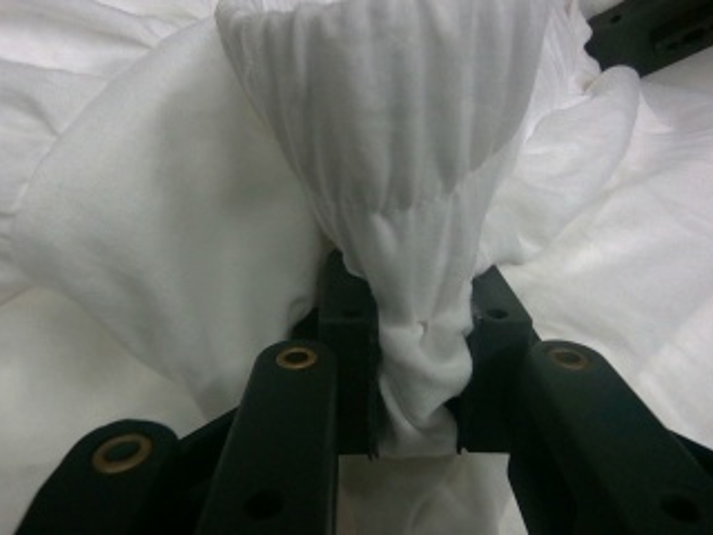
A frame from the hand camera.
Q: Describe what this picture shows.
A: A dark gripper is pinching a bunched-up piece of white fabric, with more wrinkled white fabric spread out around it.
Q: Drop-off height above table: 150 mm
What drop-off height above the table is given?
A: 150 mm
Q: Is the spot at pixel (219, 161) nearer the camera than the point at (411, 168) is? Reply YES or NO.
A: NO
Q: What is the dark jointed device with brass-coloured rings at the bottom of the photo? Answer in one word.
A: Gripper
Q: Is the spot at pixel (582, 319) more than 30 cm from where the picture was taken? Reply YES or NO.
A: NO
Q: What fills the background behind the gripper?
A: Wrinkled white fabric fills most of the background.
